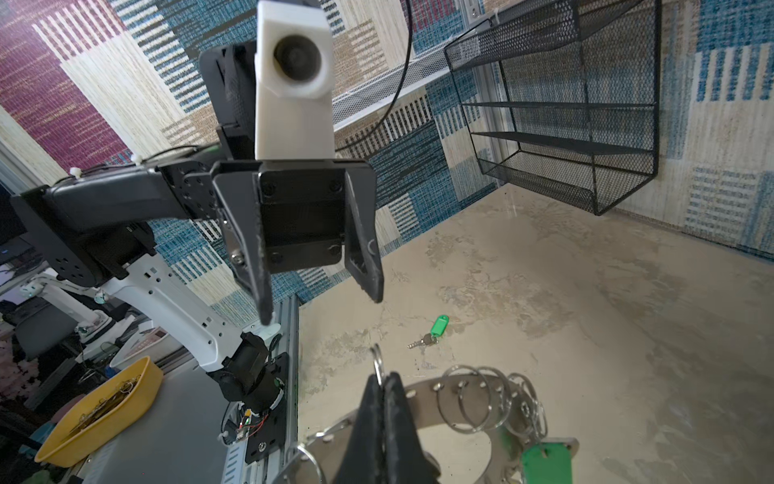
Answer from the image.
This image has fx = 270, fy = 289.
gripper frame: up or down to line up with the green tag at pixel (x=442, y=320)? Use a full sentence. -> In the gripper's own frame, the vertical direction toward the green tag at pixel (x=442, y=320) is down.
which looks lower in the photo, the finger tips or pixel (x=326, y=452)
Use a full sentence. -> In the photo, pixel (x=326, y=452) appears lower than the finger tips.
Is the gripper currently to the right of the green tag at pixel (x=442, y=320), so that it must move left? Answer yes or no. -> No.
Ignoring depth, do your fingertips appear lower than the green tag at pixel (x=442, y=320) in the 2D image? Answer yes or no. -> Yes.
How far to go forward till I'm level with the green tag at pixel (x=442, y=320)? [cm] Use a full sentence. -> Along the gripper's pointing direction, the green tag at pixel (x=442, y=320) lies ahead of the fingertips by 33.1 cm.
